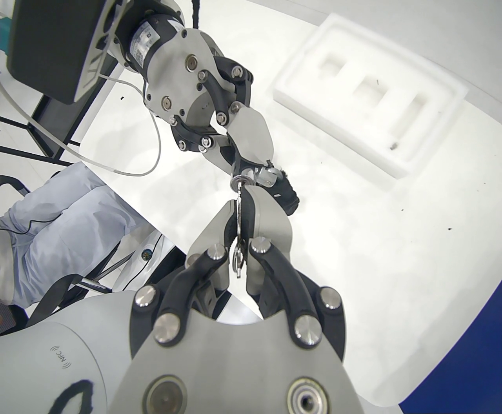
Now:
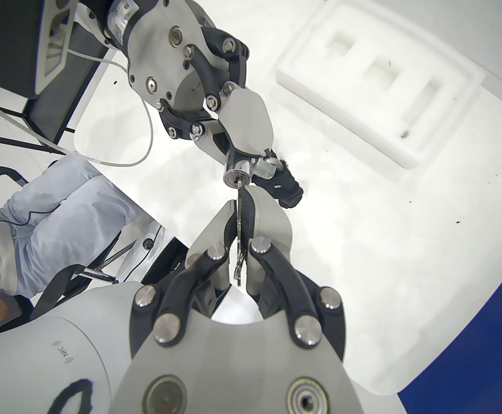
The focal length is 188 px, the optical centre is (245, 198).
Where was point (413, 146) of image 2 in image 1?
[402, 157]
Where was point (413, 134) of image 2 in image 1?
[401, 146]
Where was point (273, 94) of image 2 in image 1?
[271, 110]
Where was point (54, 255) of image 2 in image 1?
[52, 264]
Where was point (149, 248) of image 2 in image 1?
[148, 259]
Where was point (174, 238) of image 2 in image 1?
[174, 247]
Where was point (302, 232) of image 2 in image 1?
[299, 240]
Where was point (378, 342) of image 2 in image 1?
[377, 350]
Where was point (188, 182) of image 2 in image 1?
[189, 192]
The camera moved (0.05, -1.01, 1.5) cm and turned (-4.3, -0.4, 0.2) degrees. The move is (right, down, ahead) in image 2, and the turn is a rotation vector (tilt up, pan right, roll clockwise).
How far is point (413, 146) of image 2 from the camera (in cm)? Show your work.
Match in image 1: (402, 157)
Lens distortion: too large to triangulate
Estimated depth: about 29.0 cm
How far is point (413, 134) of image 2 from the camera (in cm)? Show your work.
Match in image 1: (401, 146)
Lens distortion: too large to triangulate
Estimated depth: about 29.2 cm
